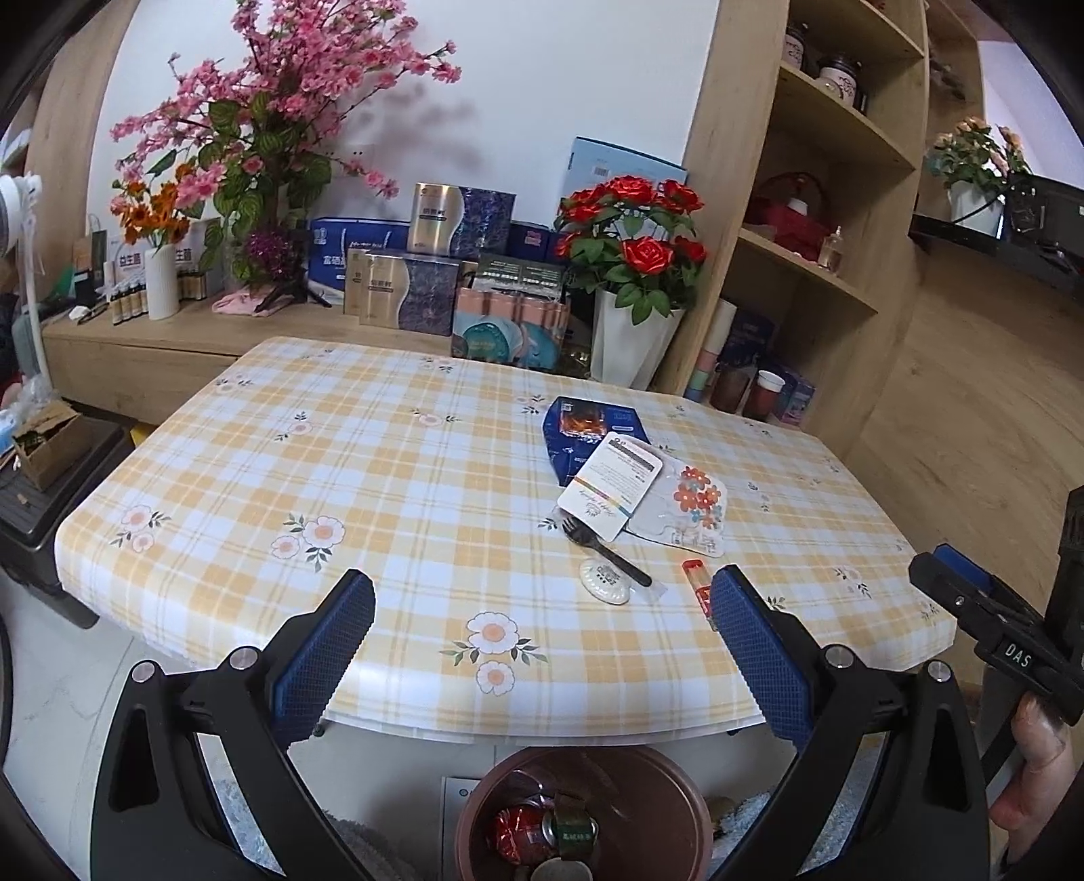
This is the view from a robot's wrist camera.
Input: Hey, could you tell me where the blue packet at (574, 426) sits relative to the gripper camera? Give me x, y, z in centimeters, with the axes defined as x right, y down, z forward.
Output: (4.6, -3.1, 54.5)
Input: What is the 3D position of the white card relative to the camera, given as x, y, z in centimeters with axes x right, y down, z forward?
Output: (8.3, 2.3, 43.0)
